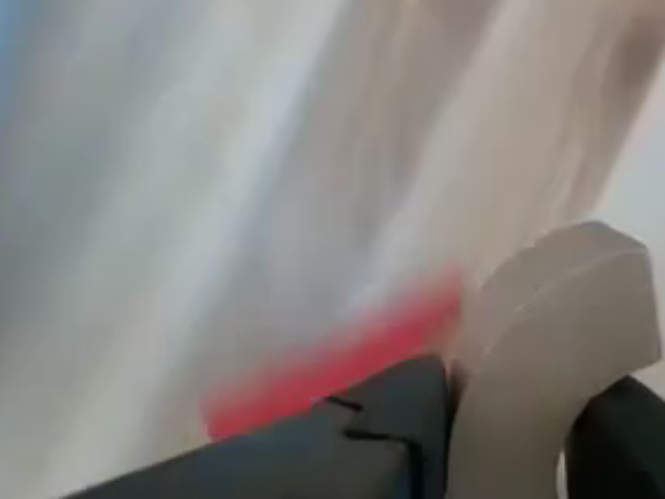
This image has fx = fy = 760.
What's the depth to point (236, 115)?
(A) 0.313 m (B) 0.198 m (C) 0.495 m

B

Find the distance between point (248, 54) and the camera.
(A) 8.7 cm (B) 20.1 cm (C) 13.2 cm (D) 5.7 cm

B

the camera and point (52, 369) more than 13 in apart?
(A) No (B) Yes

A

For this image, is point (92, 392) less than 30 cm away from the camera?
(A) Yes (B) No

A

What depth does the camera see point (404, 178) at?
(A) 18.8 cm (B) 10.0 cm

A

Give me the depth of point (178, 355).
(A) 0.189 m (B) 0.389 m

A

